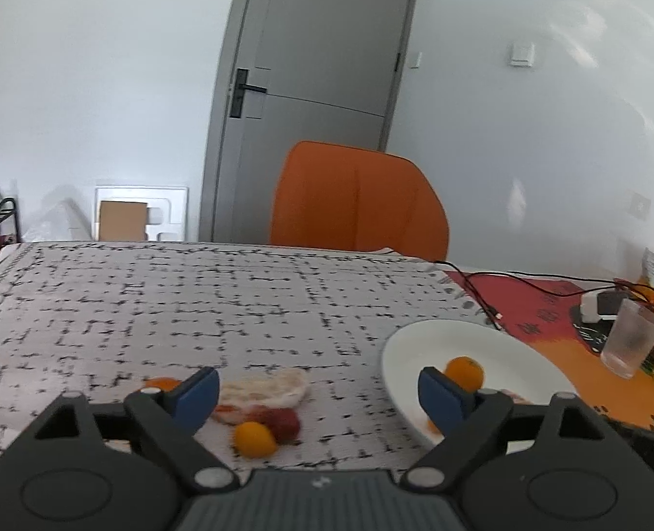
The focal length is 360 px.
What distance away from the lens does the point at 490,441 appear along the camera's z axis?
71mm

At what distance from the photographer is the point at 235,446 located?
0.21 metres

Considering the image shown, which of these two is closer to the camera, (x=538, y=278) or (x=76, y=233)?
(x=538, y=278)

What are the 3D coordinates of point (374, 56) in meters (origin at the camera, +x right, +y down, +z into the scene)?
(0.236, -1.036, 1.564)

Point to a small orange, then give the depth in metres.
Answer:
(254, 441), 0.204 metres

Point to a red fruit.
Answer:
(284,424)

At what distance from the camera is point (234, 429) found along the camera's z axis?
0.693 ft

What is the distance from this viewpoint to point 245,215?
1.71m

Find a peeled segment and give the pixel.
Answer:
[266, 392]

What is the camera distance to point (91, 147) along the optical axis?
133.8 cm

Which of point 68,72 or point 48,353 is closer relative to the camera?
point 48,353

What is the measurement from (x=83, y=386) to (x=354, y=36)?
5.850 feet

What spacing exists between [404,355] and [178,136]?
5.007ft

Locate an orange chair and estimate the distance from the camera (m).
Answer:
[358,201], 0.865 m

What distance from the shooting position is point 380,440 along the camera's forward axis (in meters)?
0.24

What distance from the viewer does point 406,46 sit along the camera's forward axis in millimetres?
1563

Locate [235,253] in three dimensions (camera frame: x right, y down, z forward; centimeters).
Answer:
(-12.9, -1.7, 49.9)

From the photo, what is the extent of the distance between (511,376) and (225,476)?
0.34 meters

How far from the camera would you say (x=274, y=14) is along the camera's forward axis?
134.2cm

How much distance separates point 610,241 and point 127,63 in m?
1.86

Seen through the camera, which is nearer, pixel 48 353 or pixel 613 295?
pixel 48 353
